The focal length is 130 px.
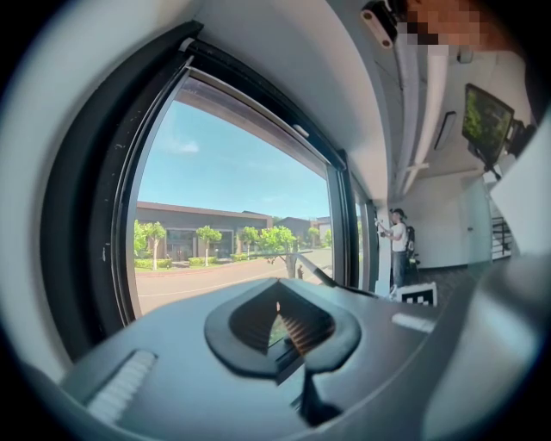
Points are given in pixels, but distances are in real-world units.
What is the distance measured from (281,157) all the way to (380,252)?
2.530 metres

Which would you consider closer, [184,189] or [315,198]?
[184,189]

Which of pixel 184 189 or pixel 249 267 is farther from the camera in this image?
pixel 249 267

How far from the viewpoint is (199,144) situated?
0.902 feet

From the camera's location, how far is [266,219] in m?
0.412

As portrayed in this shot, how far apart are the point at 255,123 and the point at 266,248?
0.415 m

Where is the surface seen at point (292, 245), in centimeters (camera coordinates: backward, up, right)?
(-48.7, -10.4, 6.6)

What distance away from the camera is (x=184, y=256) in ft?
0.816

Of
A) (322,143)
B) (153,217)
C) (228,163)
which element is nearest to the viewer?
(153,217)

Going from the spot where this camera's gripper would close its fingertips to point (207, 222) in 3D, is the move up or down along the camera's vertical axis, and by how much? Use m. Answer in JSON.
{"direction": "up", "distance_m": 0.041}

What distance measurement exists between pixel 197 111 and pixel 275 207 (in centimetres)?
37.1

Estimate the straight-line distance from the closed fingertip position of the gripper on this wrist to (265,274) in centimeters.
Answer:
31.8

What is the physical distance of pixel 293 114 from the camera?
330 millimetres

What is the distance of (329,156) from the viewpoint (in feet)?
1.756

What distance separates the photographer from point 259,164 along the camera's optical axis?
0.406 metres

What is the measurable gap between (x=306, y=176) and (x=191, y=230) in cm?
50.0

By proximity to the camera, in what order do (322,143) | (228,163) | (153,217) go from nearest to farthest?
(153,217) < (228,163) < (322,143)

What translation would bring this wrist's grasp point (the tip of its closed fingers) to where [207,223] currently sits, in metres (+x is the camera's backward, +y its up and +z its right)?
(-0.181, 0.039, -0.168)

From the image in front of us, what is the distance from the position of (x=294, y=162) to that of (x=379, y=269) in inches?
101.49

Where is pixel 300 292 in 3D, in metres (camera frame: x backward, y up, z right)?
(-0.080, -0.051, 0.017)

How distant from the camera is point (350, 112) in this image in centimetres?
41.1

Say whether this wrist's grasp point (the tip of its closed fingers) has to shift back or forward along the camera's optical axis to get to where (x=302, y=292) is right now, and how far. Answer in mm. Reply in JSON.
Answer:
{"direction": "back", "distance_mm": 29}

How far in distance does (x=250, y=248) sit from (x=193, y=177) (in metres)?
0.240

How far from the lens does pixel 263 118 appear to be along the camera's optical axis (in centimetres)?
39.0

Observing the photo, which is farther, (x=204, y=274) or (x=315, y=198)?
(x=315, y=198)

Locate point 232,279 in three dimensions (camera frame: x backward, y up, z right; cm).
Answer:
(-32.3, -16.7, -11.3)

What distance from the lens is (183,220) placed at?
252mm
